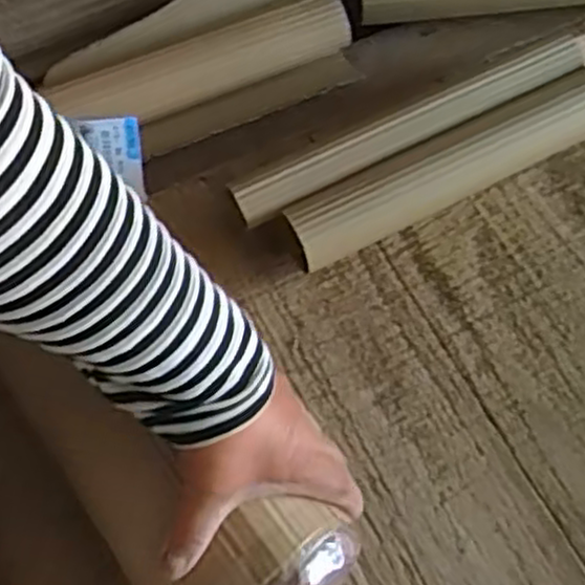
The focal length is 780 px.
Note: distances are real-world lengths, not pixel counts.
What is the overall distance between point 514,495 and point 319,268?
22.9 cm

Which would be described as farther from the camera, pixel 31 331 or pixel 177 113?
pixel 177 113

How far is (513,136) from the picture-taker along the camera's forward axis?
67.4cm

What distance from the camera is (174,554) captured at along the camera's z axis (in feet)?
1.431

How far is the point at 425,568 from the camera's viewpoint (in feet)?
1.794

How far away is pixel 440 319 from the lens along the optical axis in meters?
0.640

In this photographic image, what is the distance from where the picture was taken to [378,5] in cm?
76.5

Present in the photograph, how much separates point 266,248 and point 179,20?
0.246 meters

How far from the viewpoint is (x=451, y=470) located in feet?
1.889

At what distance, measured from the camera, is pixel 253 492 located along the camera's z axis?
1.489 ft

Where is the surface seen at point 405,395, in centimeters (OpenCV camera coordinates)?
(8.7, 8.0, 60.7)

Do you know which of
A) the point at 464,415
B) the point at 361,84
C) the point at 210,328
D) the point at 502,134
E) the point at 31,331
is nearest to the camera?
the point at 31,331

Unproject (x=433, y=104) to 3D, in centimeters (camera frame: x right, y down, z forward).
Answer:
(12.3, -16.4, 67.6)

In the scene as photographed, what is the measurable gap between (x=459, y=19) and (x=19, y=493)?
61.1cm

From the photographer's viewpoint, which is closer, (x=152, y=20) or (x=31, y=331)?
(x=31, y=331)

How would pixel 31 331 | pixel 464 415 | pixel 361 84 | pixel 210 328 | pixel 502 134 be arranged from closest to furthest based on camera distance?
pixel 31 331 → pixel 210 328 → pixel 464 415 → pixel 502 134 → pixel 361 84

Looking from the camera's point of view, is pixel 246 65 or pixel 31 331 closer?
pixel 31 331

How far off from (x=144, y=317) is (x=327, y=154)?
31.1cm

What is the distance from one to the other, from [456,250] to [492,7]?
0.928ft

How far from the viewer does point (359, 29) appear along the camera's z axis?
78.0 centimetres

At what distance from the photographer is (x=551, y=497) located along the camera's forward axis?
567 mm

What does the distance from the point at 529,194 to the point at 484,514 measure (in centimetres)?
28.9

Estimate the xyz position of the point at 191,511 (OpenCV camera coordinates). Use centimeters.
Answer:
(-5.5, 12.0, 43.2)
